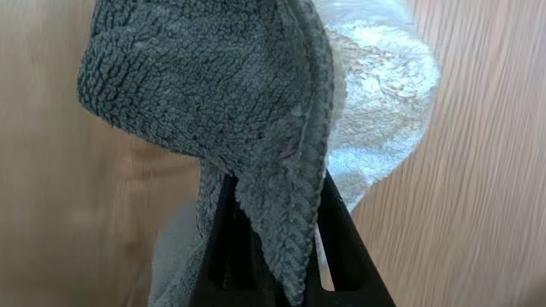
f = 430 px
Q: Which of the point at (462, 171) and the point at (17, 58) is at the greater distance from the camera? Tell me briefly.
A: I think the point at (462, 171).
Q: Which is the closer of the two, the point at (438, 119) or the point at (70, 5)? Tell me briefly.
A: The point at (70, 5), by the look of it.
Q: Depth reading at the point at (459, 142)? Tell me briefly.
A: 482 millimeters or so.
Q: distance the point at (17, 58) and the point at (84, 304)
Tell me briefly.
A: Just about 285 millimeters.
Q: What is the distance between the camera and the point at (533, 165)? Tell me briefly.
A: Depth: 504 millimeters.
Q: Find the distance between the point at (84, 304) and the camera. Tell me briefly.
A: Looks like 478 millimeters.
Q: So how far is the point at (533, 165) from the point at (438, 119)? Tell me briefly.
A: That's roughly 136 millimeters.
